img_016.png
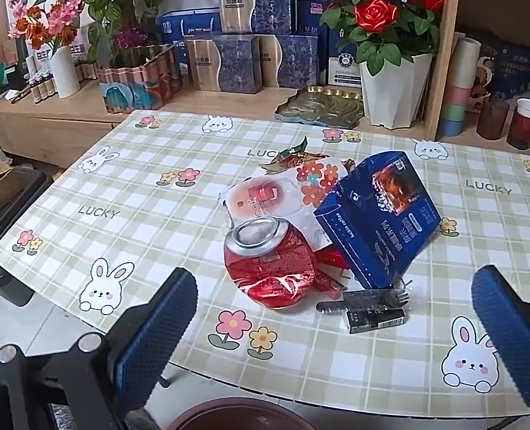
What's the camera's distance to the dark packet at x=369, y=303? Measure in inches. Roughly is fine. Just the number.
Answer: 15
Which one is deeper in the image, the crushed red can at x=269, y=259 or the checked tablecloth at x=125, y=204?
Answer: checked tablecloth
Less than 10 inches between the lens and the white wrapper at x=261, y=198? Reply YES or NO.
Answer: NO.
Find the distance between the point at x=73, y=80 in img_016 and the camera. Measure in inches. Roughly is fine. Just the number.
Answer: 45
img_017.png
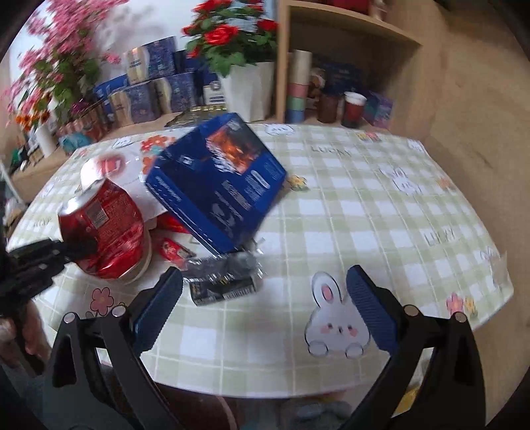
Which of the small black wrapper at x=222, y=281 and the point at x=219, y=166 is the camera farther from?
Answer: point at x=219, y=166
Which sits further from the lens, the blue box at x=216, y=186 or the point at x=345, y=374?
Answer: blue box at x=216, y=186
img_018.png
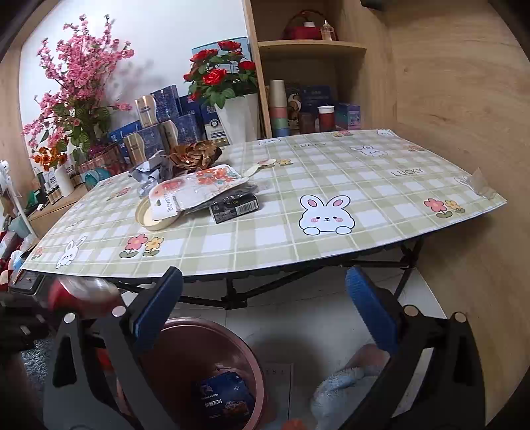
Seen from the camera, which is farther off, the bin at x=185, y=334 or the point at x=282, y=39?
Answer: point at x=282, y=39
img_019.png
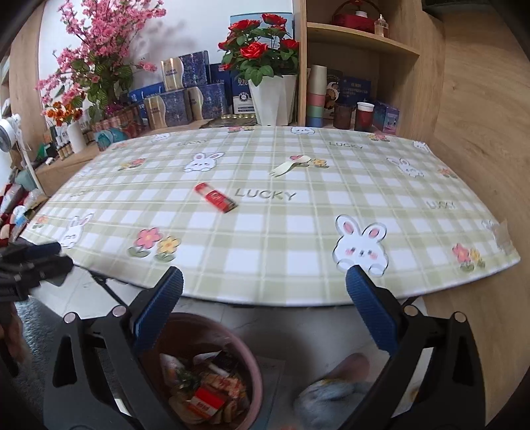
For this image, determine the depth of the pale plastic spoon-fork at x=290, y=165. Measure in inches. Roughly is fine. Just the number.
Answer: 15
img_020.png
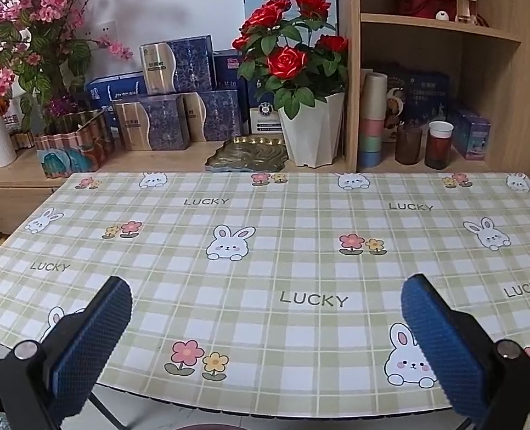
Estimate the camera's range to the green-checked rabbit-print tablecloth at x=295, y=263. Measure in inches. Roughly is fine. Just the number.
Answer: 21
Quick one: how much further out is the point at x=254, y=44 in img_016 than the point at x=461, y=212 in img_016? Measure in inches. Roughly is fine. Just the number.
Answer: 15
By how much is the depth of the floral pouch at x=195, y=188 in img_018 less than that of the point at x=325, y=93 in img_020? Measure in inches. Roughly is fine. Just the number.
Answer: 16
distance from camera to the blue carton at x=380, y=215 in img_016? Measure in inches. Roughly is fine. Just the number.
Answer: 16
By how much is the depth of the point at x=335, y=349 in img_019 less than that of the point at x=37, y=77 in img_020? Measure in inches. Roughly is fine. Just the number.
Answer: 17
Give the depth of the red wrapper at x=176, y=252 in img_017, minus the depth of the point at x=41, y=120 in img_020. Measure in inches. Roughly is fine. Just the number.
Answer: -33
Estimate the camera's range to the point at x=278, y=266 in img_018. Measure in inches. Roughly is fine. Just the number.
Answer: 8
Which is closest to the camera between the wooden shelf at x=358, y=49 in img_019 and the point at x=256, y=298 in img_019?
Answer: point at x=256, y=298 in img_019
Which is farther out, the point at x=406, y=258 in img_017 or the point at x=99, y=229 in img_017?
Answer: point at x=406, y=258 in img_017
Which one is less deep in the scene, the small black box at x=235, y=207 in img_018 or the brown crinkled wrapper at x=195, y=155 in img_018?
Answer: small black box
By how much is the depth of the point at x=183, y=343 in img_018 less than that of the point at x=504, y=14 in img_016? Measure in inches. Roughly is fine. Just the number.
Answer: 13
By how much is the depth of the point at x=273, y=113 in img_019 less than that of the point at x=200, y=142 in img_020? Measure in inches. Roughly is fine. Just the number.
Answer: 16
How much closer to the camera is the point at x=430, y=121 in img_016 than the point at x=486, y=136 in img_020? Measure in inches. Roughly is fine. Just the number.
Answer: 4
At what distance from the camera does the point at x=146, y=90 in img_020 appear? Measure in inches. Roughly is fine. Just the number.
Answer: 37
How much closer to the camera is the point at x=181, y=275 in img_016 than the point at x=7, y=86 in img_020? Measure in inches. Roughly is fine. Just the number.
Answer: 22
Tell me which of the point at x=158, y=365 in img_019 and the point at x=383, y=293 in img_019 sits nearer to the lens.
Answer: point at x=383, y=293 in img_019
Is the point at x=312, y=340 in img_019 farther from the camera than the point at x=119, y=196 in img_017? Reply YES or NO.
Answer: YES.
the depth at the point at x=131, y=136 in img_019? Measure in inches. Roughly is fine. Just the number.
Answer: 29
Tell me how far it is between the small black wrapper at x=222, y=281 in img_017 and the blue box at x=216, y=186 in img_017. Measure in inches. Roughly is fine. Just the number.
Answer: 4
